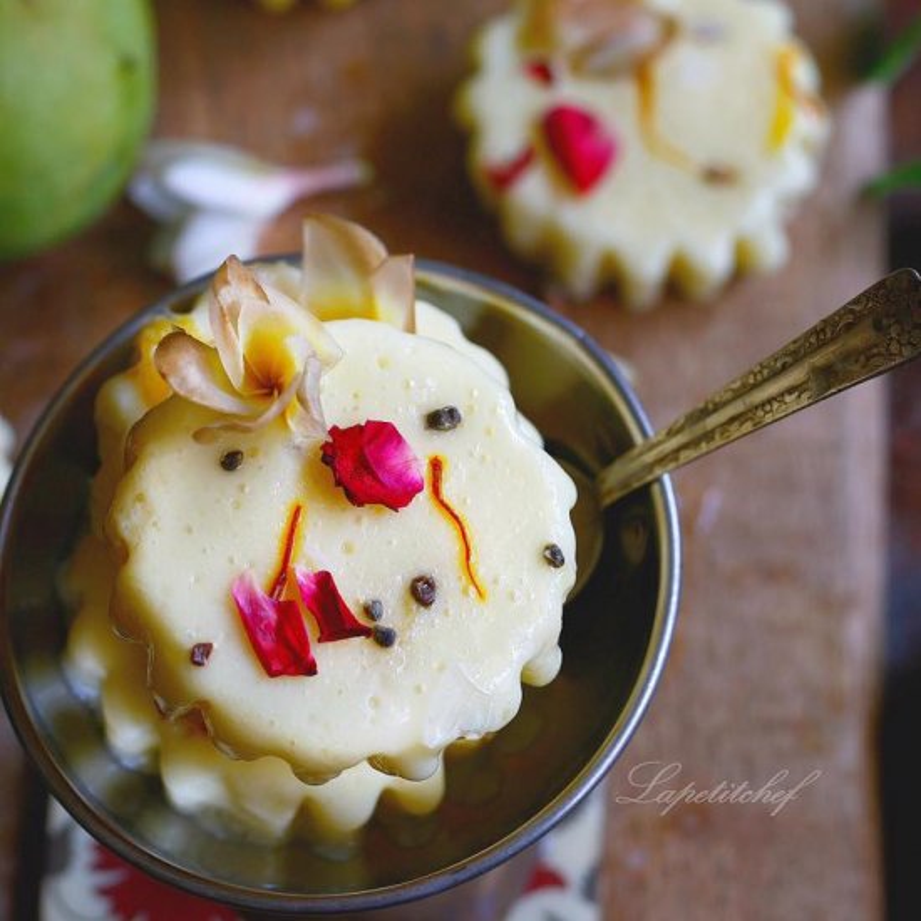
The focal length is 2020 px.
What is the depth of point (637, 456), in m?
0.29
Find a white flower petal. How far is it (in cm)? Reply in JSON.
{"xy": [211, 241], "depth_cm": 37.1}
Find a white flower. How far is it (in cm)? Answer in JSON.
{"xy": [221, 200], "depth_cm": 36.8}
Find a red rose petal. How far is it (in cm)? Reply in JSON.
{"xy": [273, 630], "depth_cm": 25.7}
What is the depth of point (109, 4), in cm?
33.8
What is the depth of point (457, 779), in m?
0.29
